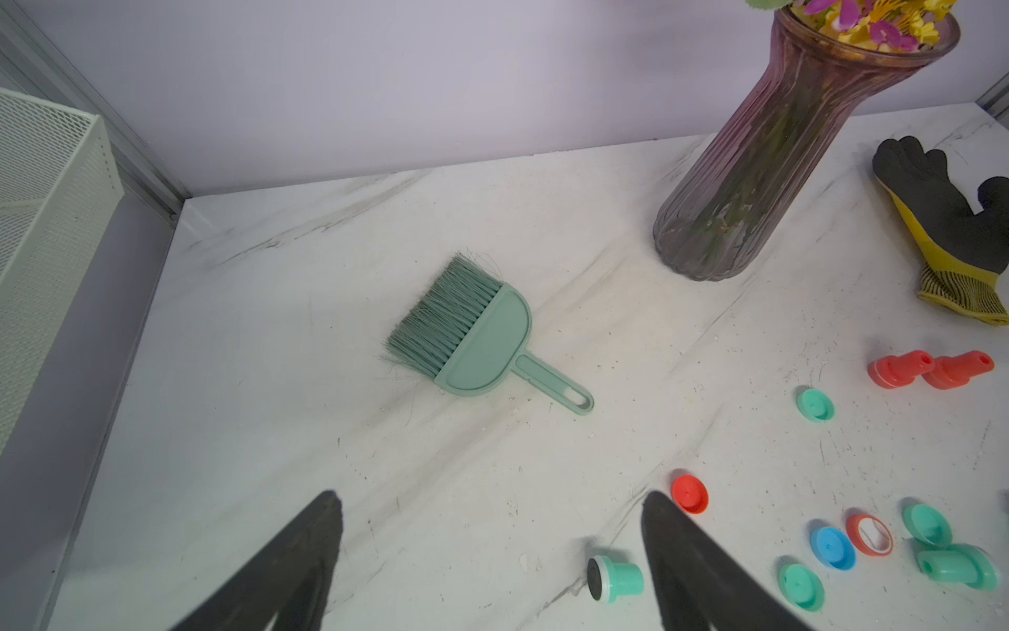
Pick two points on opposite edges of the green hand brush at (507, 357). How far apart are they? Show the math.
True size: about 19.2 cm
Opposite edges: (419, 302), (590, 410)
Apparent size = sqrt((590 - 419)^2 + (410 - 302)^2) = 202 px
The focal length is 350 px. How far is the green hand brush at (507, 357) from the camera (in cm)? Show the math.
Distance from the camera = focal length * true size / apparent size = 350 * 19.2 / 202 = 33.3 cm
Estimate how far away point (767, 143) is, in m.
0.27
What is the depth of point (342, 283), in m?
0.38
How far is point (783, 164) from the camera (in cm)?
27.1
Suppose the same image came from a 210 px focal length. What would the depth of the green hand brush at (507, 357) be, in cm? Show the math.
Distance from the camera = focal length * true size / apparent size = 210 * 19.2 / 202 = 20.0 cm
